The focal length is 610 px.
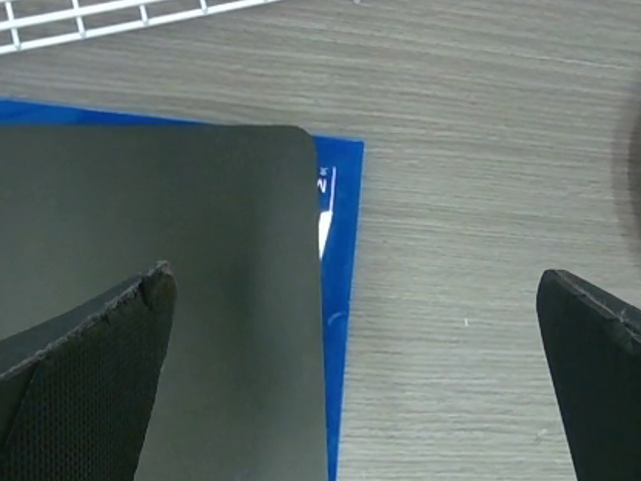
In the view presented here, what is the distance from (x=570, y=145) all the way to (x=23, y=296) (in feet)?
0.952

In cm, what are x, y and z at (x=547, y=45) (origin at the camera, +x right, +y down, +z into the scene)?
(13.3, -11.4, 33.7)

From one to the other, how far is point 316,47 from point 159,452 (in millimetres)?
216

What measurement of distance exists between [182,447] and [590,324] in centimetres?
22.1

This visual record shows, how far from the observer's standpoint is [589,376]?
0.377 feet

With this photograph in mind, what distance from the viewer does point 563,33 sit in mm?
339

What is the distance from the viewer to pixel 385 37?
32.9 cm

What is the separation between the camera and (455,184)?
1.055 ft

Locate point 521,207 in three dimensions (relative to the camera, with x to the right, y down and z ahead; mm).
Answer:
(110, -18, 323)

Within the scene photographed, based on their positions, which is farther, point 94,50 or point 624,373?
point 94,50

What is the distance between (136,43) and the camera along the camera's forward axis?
12.44 inches

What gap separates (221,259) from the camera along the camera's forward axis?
294 millimetres

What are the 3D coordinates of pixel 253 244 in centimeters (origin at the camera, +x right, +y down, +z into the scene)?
(-3.2, 0.2, 29.6)

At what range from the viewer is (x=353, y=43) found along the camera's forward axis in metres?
0.327

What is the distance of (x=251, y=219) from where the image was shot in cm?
29.6

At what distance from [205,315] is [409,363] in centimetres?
10.3

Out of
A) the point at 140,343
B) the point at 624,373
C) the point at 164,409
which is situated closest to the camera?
the point at 624,373

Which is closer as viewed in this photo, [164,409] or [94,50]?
[164,409]

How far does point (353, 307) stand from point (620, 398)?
8.24 inches

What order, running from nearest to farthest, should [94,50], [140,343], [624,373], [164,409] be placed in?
[624,373], [140,343], [164,409], [94,50]

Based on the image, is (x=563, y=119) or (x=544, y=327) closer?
(x=544, y=327)

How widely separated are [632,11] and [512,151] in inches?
4.89

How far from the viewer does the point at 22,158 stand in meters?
0.292
